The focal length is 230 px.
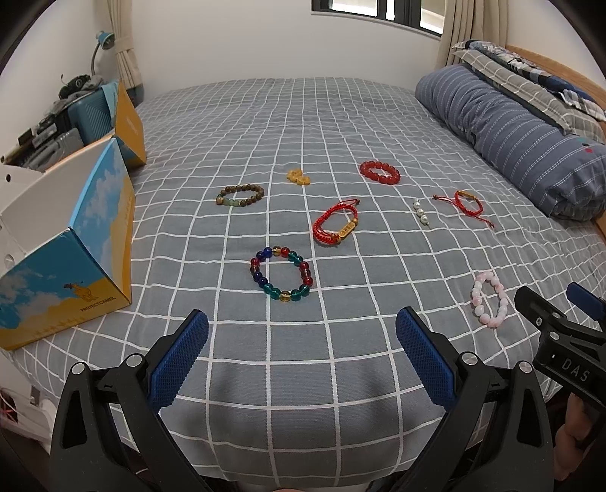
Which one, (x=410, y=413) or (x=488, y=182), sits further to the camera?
(x=488, y=182)

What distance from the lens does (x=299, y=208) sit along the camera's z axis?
29.5 cm

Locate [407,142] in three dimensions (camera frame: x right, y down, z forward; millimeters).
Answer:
(282, -282, 527)

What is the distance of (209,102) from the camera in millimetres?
781

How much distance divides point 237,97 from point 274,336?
3.154 feet

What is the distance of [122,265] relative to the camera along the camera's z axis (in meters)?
0.209

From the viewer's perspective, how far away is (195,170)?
38.2 cm

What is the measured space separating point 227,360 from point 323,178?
11.57 inches

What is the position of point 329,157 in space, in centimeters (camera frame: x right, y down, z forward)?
(5.4, -17.4, 42.0)

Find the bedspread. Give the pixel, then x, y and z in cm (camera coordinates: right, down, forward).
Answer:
(341, 378), at (3.1, 10.0, 15.7)

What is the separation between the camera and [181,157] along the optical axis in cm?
43.6

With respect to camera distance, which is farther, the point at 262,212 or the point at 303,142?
the point at 303,142

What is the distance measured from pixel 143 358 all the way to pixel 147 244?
0.798 feet

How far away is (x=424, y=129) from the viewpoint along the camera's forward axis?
640 millimetres

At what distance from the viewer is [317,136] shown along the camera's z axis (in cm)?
50.8

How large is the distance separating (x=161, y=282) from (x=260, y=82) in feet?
3.542

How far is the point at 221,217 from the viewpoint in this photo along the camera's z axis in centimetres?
28.6

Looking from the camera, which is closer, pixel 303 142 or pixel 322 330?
pixel 322 330
